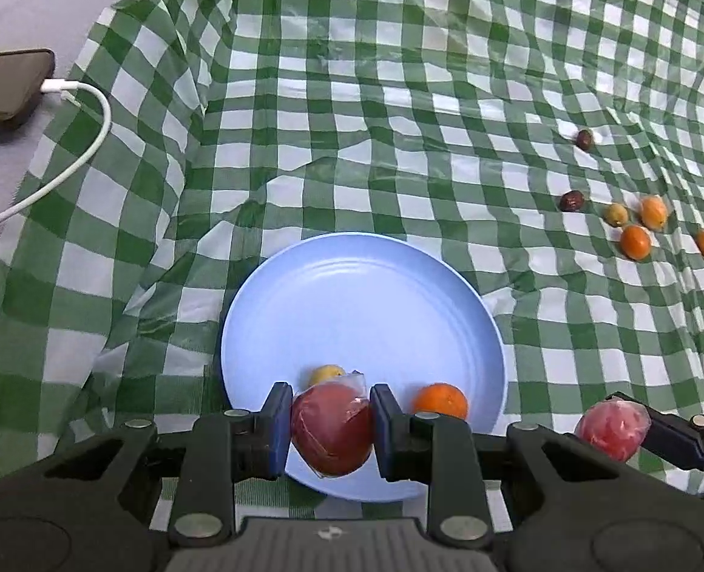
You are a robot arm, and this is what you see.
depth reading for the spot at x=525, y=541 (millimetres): 54
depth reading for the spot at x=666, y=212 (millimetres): 455
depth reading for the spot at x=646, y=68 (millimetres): 562
